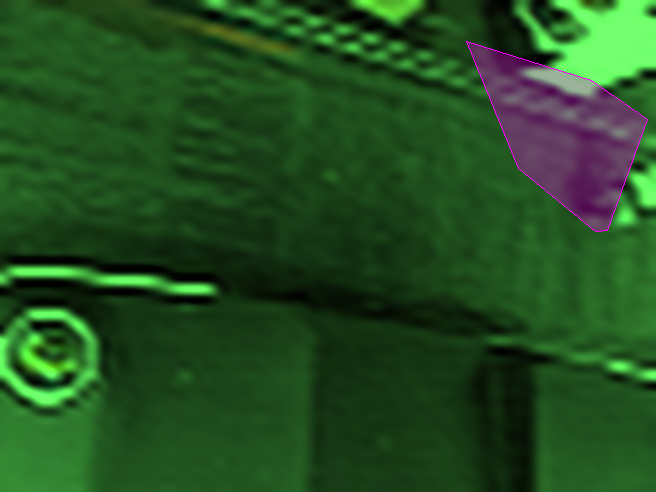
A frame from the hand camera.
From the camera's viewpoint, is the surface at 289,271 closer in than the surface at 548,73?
nope
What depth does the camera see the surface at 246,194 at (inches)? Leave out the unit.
31.8
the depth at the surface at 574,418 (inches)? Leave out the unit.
23.9
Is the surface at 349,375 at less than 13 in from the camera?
nope
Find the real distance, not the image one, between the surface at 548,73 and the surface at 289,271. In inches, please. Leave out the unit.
12.5
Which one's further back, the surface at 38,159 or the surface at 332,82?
surface at 332,82
